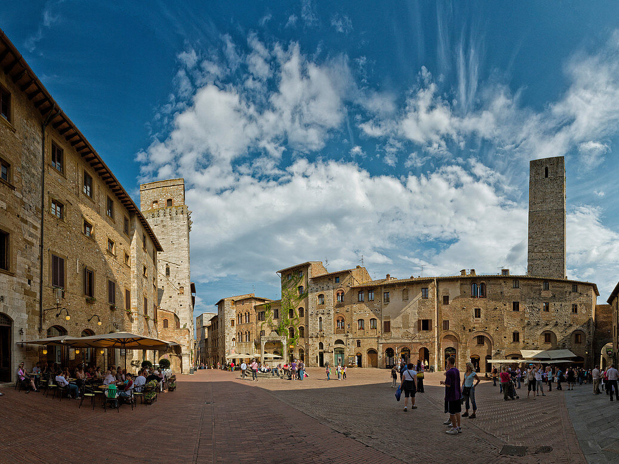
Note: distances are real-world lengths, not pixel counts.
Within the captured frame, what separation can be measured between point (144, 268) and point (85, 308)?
13.9 m

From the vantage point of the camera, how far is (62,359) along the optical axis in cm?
1944

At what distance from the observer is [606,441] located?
31.5ft

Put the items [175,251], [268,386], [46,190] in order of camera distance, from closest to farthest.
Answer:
[46,190]
[268,386]
[175,251]

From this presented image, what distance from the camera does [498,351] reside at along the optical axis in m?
44.3

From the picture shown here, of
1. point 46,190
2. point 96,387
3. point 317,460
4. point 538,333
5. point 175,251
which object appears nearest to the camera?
point 317,460

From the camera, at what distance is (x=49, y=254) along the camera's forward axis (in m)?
18.1

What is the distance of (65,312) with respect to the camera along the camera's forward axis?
19.1 m

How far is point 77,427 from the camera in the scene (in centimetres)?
1045

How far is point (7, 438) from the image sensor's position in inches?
343

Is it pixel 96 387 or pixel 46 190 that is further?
pixel 46 190

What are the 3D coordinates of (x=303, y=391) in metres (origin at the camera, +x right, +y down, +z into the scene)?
(-0.31, 8.39, 23.24)

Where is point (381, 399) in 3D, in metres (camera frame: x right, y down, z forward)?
(3.15, 7.30, 19.25)

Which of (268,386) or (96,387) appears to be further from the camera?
(268,386)

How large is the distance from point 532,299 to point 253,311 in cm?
3715

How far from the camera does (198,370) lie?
185 feet

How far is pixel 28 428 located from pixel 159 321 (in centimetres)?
3548

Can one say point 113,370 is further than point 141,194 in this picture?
No

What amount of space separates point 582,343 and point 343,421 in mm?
40490

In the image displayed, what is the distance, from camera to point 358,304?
51005mm

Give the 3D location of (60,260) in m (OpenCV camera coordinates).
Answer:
(-10.63, 1.21, 19.02)

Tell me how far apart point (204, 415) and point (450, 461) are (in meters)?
8.41

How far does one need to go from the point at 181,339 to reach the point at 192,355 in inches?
633
